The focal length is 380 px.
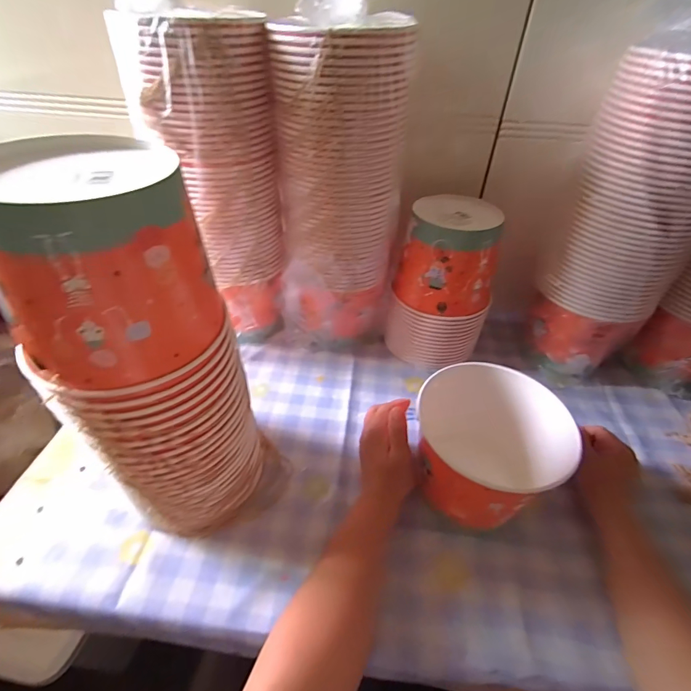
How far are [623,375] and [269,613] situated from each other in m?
0.663

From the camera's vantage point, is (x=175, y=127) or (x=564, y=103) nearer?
(x=175, y=127)

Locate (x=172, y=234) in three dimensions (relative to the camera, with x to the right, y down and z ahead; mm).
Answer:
(-117, -75, 256)

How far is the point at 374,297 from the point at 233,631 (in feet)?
1.497

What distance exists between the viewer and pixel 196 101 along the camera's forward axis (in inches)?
15.70

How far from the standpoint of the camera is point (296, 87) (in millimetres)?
410

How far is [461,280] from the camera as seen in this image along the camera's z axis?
1.780 feet

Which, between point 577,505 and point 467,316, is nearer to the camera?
point 577,505

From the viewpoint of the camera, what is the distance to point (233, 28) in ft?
1.274

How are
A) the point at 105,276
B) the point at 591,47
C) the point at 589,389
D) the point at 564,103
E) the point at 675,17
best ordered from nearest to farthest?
the point at 105,276
the point at 675,17
the point at 591,47
the point at 564,103
the point at 589,389

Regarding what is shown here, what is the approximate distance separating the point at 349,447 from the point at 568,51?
0.598 meters

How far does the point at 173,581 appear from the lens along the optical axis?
398 millimetres

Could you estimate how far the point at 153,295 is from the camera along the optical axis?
0.262 m

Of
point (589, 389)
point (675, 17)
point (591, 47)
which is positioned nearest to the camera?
point (675, 17)

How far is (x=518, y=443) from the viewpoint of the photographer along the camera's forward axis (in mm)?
476

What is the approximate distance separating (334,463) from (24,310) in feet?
1.223

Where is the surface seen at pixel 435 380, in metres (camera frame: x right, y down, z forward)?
(0.135, 0.053, 0.567)

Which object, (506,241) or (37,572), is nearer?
(37,572)

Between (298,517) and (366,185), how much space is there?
0.413 m

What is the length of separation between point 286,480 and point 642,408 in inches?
22.41

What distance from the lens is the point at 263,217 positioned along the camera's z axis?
0.539 meters

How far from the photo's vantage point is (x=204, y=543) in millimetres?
425

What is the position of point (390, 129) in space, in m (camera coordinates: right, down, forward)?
(0.052, -0.249, 0.434)
